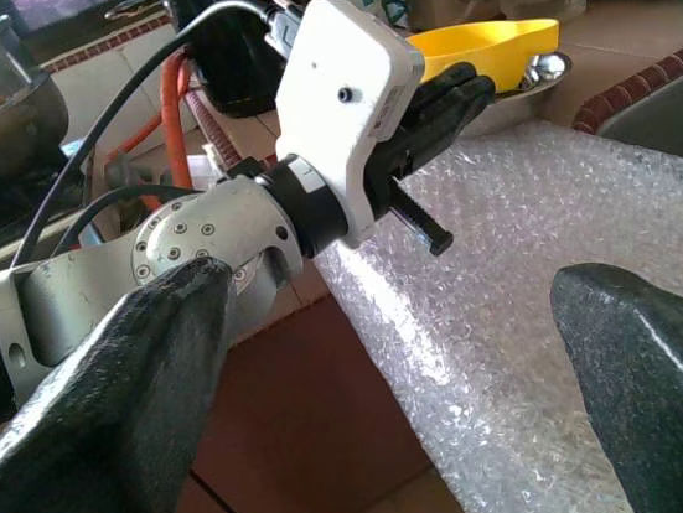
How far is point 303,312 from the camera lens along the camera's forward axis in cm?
57.4

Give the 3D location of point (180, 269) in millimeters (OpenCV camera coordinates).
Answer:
(-30, 2, 93)

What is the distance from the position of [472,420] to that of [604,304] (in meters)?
0.142

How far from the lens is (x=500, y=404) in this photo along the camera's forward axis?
0.199m

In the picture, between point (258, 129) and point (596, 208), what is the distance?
41.5 cm

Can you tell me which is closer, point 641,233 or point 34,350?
point 34,350

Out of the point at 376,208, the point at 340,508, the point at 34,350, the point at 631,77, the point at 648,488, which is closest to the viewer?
the point at 648,488

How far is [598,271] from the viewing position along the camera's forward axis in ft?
0.292

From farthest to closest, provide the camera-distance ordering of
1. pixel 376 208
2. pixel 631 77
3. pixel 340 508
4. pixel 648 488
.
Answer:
pixel 340 508 → pixel 631 77 → pixel 376 208 → pixel 648 488

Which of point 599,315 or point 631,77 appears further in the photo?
point 631,77

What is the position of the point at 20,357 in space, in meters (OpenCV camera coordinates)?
(-0.115, 0.036, 0.181)

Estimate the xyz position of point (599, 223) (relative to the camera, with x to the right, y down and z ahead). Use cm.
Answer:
(12.9, -1.6, 24.5)

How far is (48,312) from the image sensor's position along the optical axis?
18.8cm

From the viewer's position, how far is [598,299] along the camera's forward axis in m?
0.083

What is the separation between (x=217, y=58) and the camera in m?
0.584

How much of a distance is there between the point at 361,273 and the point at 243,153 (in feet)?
0.950

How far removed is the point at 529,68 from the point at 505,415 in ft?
0.856

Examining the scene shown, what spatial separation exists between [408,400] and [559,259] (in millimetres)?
105

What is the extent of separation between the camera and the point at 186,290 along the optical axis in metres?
0.083

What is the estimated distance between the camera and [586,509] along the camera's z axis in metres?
0.161

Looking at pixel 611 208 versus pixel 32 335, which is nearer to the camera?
pixel 32 335

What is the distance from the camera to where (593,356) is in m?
0.085

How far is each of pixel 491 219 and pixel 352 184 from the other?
10.9cm
